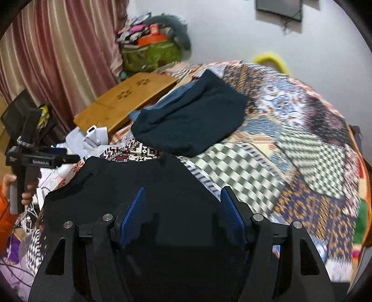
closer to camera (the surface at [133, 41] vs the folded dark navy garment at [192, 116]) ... the folded dark navy garment at [192, 116]
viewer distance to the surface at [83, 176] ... 279 mm
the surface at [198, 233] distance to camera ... 151 mm
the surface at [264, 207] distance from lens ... 205 mm
